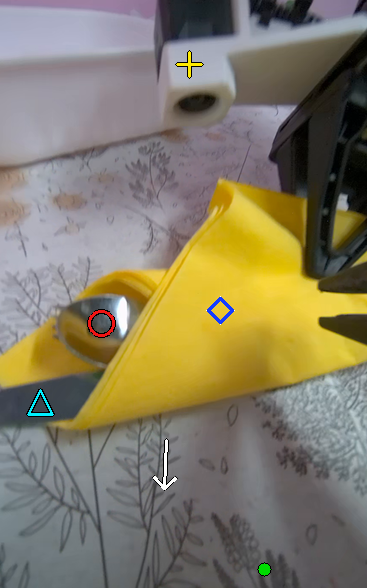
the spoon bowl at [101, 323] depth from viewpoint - 10cm.
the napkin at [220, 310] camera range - 12cm.
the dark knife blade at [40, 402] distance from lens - 10cm.
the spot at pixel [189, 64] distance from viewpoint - 13cm.
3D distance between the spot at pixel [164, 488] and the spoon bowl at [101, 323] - 6cm.
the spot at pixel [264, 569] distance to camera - 8cm.
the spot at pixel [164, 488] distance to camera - 9cm.
